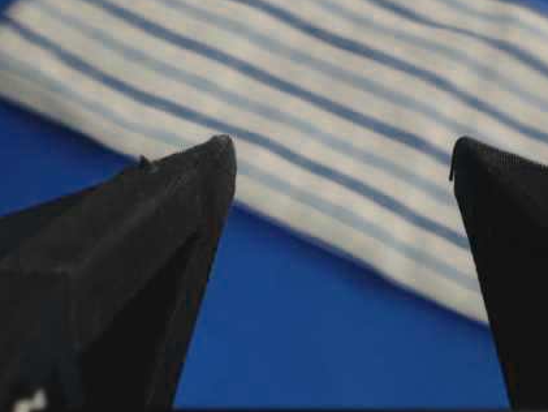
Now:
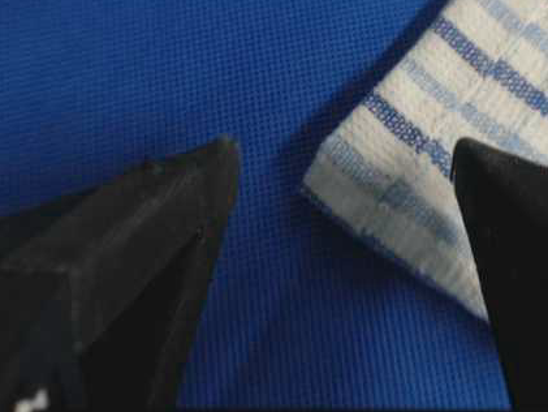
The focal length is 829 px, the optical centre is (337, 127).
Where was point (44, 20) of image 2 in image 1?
out of view
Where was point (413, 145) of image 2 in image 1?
[40, 45]
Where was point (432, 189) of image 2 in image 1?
[52, 68]
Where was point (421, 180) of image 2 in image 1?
[44, 63]
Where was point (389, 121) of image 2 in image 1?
[24, 33]
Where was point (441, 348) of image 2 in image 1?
[62, 155]
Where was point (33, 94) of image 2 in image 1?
out of view
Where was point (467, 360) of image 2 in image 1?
[78, 160]
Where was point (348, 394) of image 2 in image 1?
[5, 186]
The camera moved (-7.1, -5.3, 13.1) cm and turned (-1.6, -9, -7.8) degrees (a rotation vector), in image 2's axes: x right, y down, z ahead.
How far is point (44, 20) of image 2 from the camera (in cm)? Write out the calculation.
In image 1: out of view, so can't triangulate
Estimated depth ≈ 18.8 cm
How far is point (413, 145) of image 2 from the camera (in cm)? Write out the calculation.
In image 1: (40, 45)
Lens distortion: small
With the camera's turn undone = (40, 45) rotated by (1.6, 9, 7.8) degrees = (194, -4)
Disparity in x = 194 − 413 = -219 px
Pixels from centre = 194 − 337 = -143 px
Depth = (focal length × move right − pixels from centre × move ahead) / disparity = (829 × (-7.1) − (-143) × 13.1) / (-219) = (-5885.9 − (-1873.3)) / (-219) = -4012.6 / (-219) = 18.3 cm
